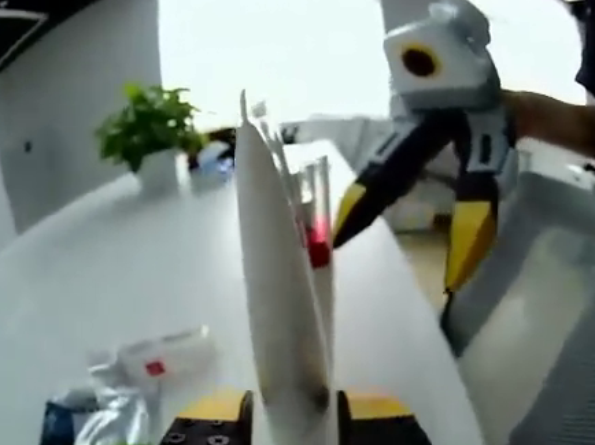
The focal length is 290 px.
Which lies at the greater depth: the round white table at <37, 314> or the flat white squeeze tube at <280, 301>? Seen from the camera, of the round white table at <37, 314> and the flat white squeeze tube at <280, 301> the further one is the round white table.
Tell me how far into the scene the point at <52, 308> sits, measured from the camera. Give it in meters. Along the camera's viewing axis, the point at <52, 308> is 0.290 m out.
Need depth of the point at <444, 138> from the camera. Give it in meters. Relative to the camera, the point at <444, 138> sits at a depth of 0.195 m.
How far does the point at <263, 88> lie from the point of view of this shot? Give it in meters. Measured from the camera, the point at <263, 88> is 1.979 m away.
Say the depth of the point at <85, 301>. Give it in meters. The camera is separated from the point at <85, 301> by 0.305 m.
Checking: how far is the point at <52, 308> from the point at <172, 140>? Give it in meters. As the crow flies, the point at <52, 308> to the point at <172, 140> is 0.616 m.
